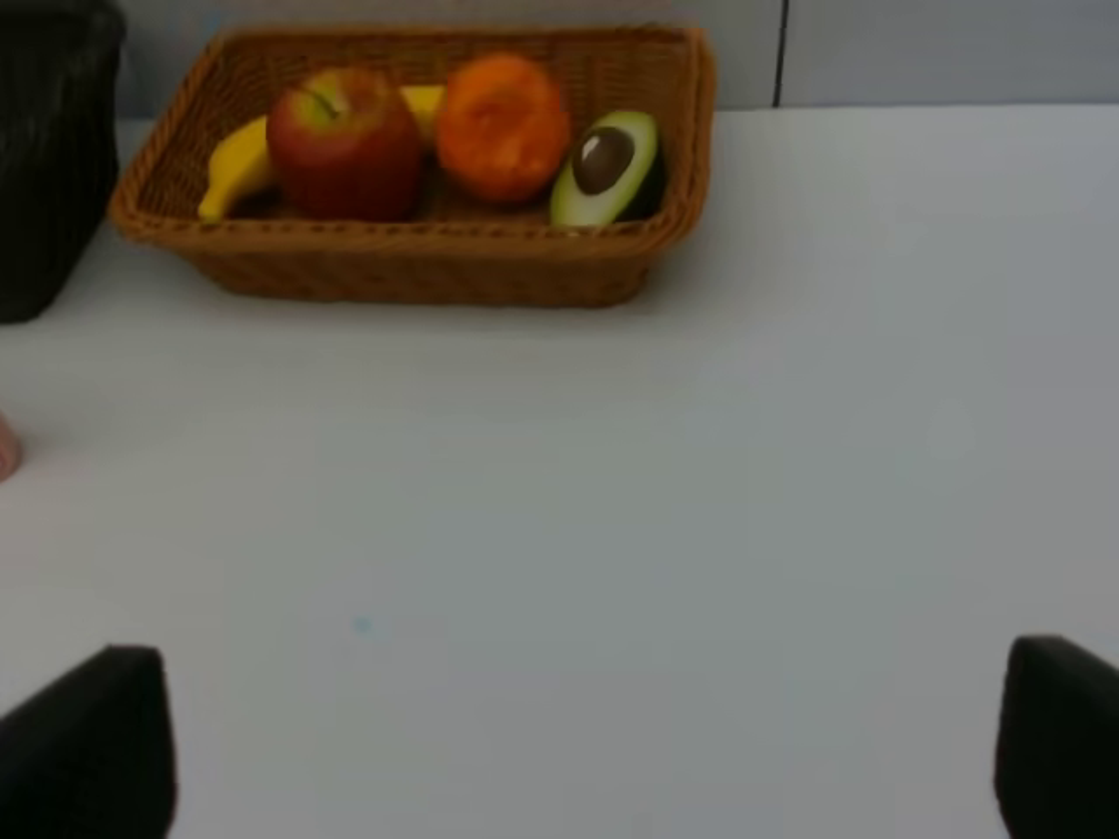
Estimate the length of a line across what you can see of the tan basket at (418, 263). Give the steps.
Physical size ≈ 29.4 cm
Opposite edges: (130, 166), (708, 166)
Size in pixels = 708 - 130 = 578 px
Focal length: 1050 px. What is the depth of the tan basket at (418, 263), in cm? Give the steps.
Depth = focal length * physical size / size in pixels = 1050 * 29.4 / 578 = 53.4 cm
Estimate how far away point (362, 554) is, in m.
0.461
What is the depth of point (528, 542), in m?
0.459
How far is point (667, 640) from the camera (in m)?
0.423
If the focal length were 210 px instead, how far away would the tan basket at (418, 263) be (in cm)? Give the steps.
Depth = focal length * physical size / size in pixels = 210 * 29.4 / 578 = 10.7 cm
